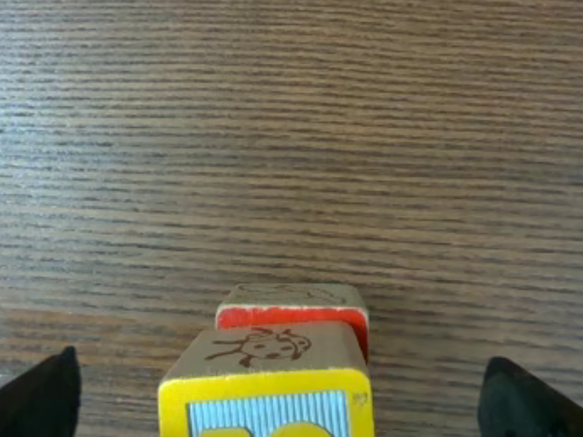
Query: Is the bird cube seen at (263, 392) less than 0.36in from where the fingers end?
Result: No
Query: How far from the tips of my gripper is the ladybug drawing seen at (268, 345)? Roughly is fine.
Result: Around 1cm
